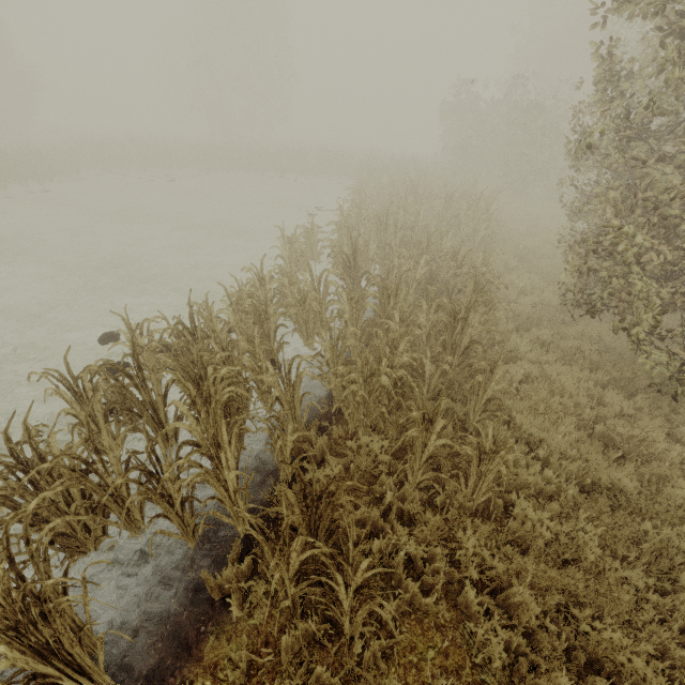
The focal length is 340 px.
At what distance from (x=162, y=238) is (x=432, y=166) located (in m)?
16.0

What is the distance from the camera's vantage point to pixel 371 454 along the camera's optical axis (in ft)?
15.1

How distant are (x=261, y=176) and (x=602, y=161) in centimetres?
2408

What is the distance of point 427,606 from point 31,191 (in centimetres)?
2675

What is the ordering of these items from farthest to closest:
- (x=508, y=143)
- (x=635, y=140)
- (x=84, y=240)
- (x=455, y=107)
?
(x=455, y=107)
(x=508, y=143)
(x=84, y=240)
(x=635, y=140)

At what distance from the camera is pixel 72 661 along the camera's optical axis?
8.65 feet

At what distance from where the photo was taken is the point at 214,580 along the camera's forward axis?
3336 mm

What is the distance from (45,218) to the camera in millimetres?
15492

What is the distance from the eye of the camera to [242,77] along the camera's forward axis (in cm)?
3256

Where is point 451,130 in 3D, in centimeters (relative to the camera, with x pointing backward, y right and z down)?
(-2562, 813, -1590)

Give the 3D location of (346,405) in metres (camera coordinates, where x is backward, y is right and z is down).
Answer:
(-5.05, 0.06, 0.92)

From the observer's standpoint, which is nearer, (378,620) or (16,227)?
(378,620)

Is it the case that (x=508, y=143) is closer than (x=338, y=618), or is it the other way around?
(x=338, y=618)

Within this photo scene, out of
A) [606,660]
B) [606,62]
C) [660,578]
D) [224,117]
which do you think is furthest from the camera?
[224,117]

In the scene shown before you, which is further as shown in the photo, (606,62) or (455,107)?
(455,107)

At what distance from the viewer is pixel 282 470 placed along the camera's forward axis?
13.4 ft

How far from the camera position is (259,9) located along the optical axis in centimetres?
3228

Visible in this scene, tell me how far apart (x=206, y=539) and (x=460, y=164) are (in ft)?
77.7

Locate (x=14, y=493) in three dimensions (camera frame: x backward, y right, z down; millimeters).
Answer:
(-3104, -2973, 1372)

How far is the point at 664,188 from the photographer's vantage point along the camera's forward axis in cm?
441

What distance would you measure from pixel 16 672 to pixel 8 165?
85.9ft
